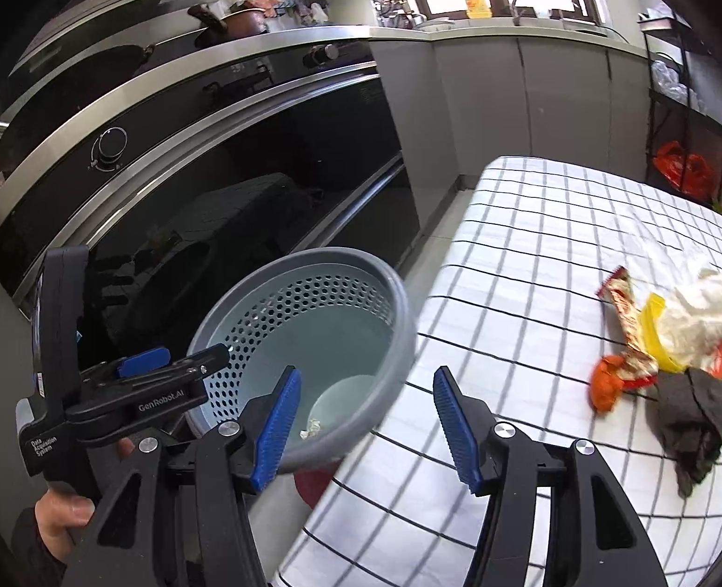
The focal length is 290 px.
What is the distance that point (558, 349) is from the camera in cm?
19.4

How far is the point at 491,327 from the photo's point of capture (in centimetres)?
23.1

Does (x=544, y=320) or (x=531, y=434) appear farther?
(x=544, y=320)

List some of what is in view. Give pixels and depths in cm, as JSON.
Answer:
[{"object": "bench", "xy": [528, 251], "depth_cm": 28.2}]

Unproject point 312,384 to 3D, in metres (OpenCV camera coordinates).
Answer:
(-0.087, 0.160, 0.485)

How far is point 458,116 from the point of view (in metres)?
1.009

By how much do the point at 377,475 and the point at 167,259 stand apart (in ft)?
1.244

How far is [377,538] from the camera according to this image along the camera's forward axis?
0.452 feet

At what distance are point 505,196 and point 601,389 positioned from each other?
31.9cm

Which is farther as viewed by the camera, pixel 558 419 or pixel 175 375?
pixel 558 419

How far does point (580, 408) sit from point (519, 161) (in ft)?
1.483

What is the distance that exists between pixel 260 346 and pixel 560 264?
0.406 m

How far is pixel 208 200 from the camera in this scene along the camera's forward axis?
374mm

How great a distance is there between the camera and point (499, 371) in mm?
201

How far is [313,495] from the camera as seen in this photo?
1.247 feet

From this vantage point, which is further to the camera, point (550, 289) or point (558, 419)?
point (550, 289)

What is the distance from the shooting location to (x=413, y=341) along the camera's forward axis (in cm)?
23.4

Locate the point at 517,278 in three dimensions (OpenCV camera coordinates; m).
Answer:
(0.158, -0.017, 0.260)
